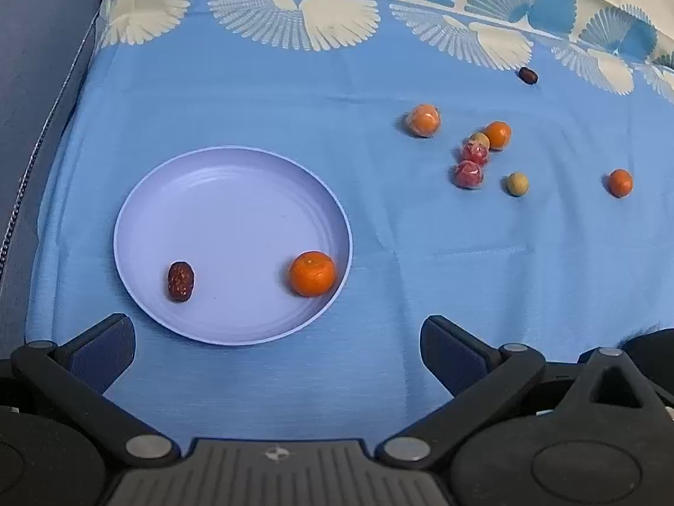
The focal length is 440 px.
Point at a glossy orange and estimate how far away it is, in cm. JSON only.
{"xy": [311, 275], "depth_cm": 34.2}
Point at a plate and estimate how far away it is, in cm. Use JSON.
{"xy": [229, 210], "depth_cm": 39.9}
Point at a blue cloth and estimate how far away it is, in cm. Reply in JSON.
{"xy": [564, 269], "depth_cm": 39.4}
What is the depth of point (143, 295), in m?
0.331
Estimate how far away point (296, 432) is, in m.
0.292
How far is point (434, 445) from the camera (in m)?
0.060
